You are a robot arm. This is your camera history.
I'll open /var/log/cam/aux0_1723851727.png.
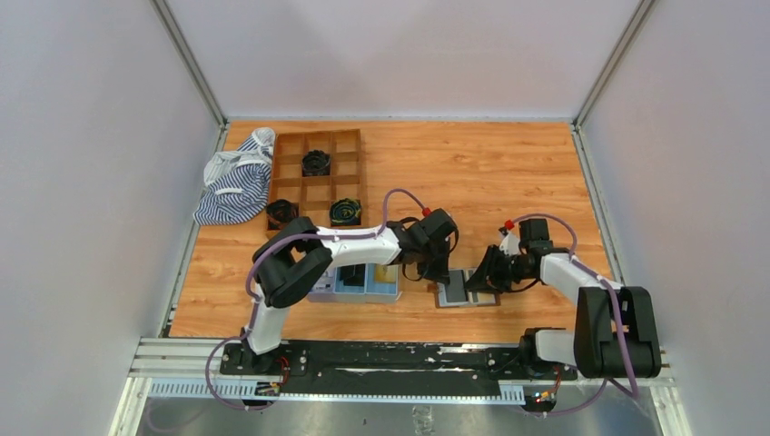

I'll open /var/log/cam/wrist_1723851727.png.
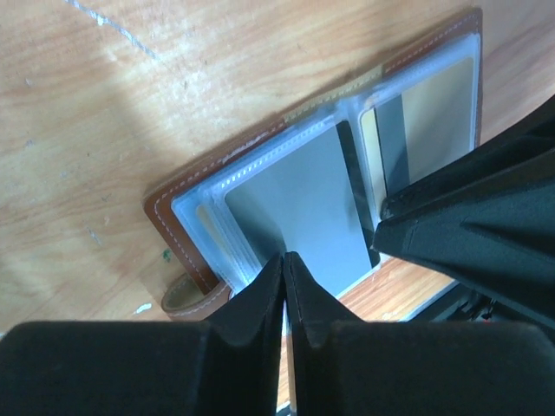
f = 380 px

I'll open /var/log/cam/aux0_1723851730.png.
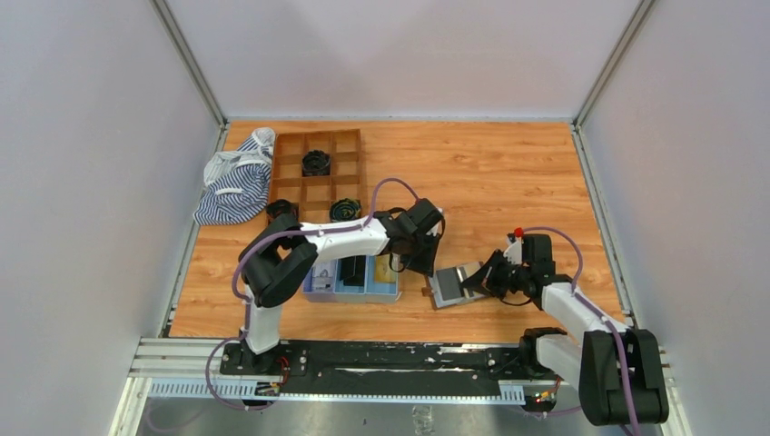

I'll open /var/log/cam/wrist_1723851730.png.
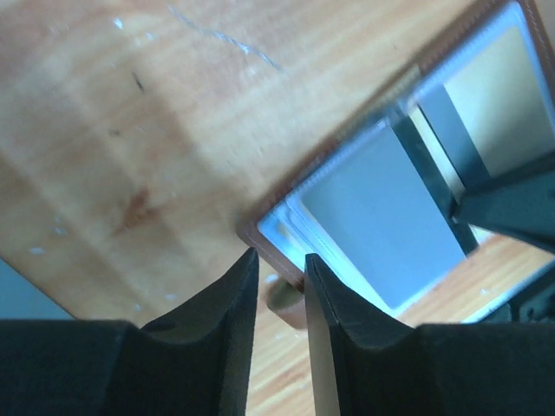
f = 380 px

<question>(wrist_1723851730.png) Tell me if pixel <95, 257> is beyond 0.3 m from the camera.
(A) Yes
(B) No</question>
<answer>B</answer>
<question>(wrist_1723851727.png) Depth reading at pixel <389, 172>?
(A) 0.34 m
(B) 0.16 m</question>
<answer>B</answer>
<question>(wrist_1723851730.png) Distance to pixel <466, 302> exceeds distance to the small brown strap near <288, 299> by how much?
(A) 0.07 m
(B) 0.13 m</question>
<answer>A</answer>
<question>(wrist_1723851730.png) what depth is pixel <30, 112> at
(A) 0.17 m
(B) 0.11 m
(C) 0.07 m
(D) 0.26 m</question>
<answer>B</answer>
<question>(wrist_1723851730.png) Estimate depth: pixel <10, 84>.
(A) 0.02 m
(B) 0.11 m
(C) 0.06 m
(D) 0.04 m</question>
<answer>B</answer>
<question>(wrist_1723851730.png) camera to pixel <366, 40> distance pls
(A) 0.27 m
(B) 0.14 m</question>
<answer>B</answer>
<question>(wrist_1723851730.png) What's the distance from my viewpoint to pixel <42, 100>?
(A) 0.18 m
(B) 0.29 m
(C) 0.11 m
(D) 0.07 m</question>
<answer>C</answer>
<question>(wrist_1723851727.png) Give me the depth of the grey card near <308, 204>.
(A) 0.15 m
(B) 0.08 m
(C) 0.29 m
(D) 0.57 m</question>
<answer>A</answer>
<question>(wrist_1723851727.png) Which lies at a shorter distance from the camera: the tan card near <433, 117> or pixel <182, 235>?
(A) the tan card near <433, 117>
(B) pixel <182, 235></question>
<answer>B</answer>
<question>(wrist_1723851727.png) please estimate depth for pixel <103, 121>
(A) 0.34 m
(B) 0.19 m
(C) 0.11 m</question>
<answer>C</answer>
